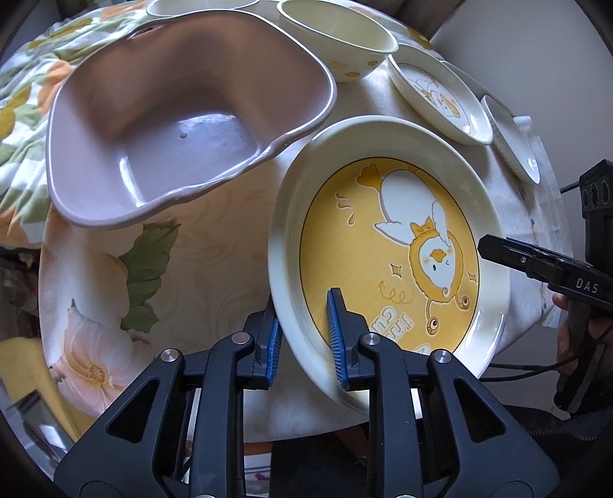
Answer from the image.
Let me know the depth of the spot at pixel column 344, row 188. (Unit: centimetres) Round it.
approximately 15 centimetres

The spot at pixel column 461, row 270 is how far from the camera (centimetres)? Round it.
approximately 16 centimetres

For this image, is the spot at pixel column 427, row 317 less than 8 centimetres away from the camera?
no

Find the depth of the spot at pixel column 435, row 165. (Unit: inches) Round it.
approximately 7 inches

